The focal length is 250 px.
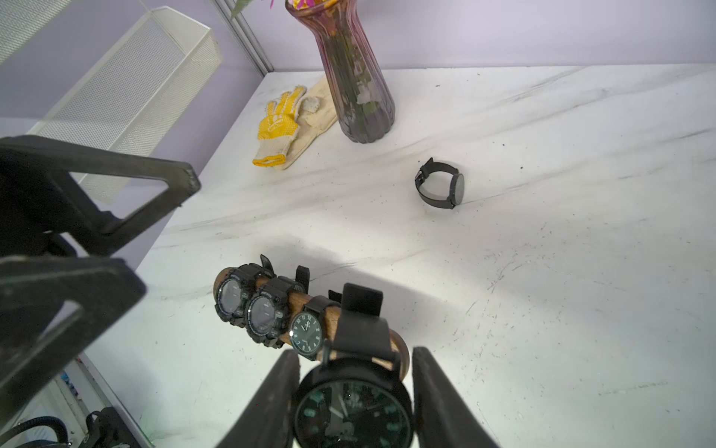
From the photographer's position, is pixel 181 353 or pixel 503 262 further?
pixel 181 353

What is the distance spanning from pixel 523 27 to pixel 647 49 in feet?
0.532

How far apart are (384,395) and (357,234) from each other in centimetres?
31.1

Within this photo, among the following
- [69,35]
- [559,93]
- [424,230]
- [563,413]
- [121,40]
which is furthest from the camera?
[121,40]

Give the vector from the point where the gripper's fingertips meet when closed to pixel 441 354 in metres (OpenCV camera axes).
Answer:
(0.100, 0.093, 0.190)

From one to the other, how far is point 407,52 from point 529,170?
322 millimetres

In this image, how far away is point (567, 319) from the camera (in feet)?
0.860

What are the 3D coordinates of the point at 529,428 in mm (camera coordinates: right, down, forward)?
(167, 185, 237)

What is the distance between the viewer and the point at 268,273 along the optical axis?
0.317 m

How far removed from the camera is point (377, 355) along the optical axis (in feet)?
0.278

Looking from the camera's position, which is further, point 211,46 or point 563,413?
point 211,46

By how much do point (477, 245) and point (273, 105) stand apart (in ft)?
1.724

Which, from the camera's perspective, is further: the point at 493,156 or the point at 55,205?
the point at 493,156

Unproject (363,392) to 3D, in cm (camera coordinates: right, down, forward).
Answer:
(0.3, 5.0, 7.8)

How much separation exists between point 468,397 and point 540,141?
0.324 meters

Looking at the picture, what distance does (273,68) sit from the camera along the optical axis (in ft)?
2.333

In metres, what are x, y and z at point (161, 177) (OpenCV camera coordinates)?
(-0.099, -0.020, 0.130)

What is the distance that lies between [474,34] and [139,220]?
1.719 ft

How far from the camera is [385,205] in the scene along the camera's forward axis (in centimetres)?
39.1

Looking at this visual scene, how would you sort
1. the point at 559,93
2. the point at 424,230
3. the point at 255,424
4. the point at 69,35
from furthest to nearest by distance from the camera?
the point at 69,35 > the point at 559,93 > the point at 424,230 > the point at 255,424

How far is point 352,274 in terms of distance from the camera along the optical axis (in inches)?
14.20

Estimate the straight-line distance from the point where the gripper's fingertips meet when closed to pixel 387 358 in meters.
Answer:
0.017

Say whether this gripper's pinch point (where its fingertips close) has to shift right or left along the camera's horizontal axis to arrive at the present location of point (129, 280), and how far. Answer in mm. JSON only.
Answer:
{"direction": "left", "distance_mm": 68}

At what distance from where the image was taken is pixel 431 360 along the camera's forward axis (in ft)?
0.276

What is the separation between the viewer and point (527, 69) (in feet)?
1.356

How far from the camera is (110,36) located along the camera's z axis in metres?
0.442

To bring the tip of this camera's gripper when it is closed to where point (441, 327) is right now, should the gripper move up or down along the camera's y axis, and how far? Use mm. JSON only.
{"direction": "down", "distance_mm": 69}
